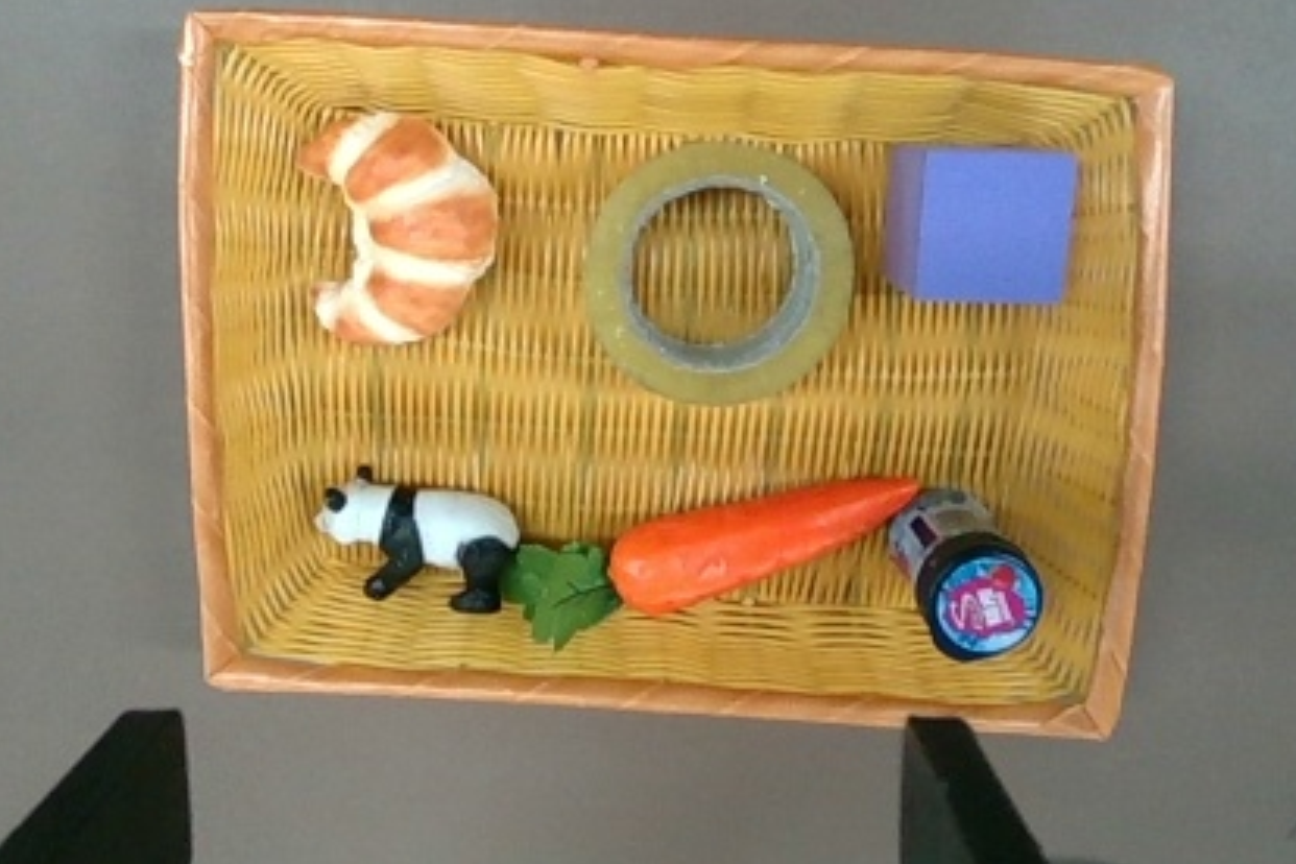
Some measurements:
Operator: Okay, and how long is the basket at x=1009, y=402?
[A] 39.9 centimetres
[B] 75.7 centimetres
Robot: A
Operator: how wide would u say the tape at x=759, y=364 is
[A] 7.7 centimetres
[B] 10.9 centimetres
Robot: B
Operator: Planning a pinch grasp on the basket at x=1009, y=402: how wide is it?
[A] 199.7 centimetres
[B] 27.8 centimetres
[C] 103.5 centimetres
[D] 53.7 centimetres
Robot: B
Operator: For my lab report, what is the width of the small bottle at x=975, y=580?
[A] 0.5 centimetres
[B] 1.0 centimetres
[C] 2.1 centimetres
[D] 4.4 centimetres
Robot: D
